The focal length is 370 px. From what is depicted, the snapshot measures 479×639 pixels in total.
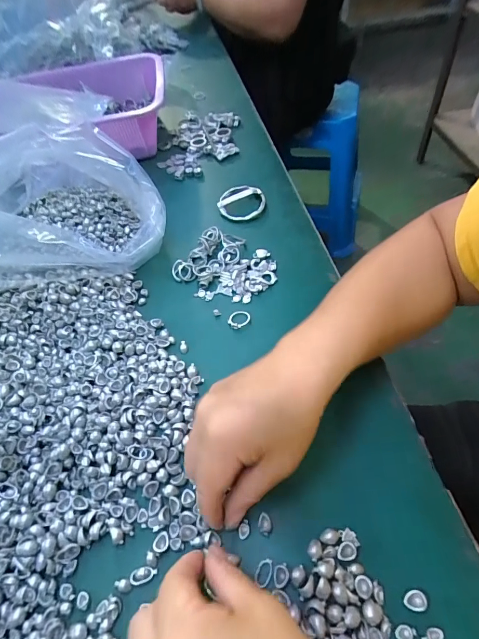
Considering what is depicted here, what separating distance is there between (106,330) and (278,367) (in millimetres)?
196

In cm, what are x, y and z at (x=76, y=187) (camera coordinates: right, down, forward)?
(-19.7, -16.0, 44.4)

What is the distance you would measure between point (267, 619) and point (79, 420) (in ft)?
0.687

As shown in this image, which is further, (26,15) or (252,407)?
(26,15)

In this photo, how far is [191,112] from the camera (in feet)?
1.995

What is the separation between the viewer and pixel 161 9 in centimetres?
84.7

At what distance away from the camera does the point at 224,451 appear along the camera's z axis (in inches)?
8.27

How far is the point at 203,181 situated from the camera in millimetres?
505

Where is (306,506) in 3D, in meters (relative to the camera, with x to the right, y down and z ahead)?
(0.047, 0.133, 0.260)

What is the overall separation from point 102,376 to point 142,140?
36.2 centimetres

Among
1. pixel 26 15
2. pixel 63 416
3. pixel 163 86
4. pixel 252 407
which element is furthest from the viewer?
pixel 26 15

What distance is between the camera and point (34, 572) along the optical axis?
247 millimetres

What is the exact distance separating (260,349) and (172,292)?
12.1 centimetres

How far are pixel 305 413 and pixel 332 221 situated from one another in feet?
3.818

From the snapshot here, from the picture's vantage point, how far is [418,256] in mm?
286

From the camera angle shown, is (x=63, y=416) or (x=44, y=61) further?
(x=44, y=61)

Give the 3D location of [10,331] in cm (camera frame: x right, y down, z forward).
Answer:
(-23.2, 1.2, 37.2)

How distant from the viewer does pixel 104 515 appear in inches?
10.51

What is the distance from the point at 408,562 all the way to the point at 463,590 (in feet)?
0.105

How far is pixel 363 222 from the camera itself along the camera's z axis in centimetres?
136.7

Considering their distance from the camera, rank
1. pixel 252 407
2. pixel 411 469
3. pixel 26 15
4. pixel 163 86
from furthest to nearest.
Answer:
pixel 26 15, pixel 163 86, pixel 411 469, pixel 252 407

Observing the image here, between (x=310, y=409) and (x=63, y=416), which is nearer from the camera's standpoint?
(x=310, y=409)

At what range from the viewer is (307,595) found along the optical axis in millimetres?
224
